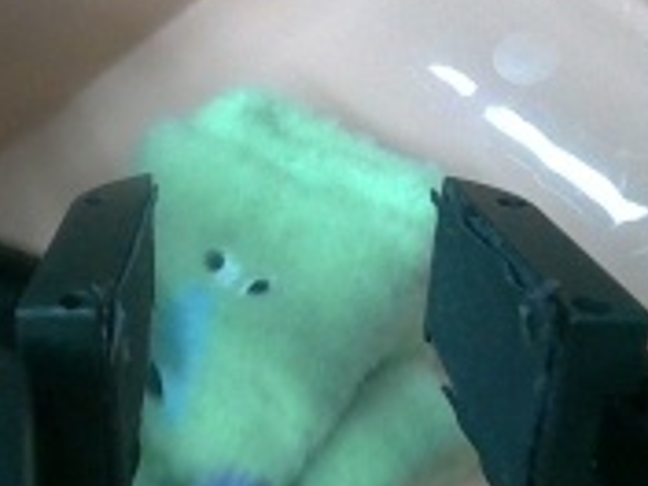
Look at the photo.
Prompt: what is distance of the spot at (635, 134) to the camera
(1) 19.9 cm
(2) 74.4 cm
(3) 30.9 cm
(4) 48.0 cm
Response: 1

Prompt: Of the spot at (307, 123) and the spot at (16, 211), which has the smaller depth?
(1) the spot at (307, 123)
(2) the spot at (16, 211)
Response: 1

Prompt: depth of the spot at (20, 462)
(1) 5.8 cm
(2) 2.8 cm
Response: 1

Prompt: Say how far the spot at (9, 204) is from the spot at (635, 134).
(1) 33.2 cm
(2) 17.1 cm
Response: 2

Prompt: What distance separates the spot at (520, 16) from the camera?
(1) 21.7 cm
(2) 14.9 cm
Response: 1

